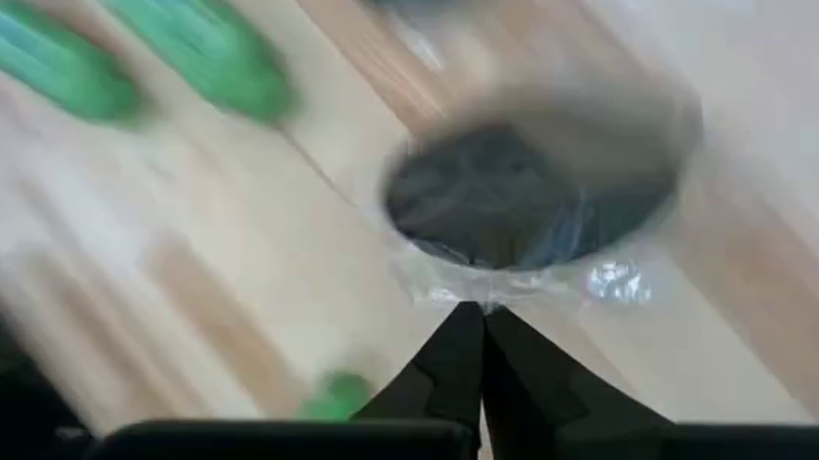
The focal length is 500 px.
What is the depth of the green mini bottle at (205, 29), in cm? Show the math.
Physical span ≈ 3.9 cm
Edge pixels: (172, 65), (229, 3)
Span in the image = √((229 − 172)² + (65 − 3)²) = 84 px
Distance = focal length × physical span / span in the image = 500 × 3.9 / 84 = 23.2 cm
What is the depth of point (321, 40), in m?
0.23
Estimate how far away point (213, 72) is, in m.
0.22
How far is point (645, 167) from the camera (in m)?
0.18
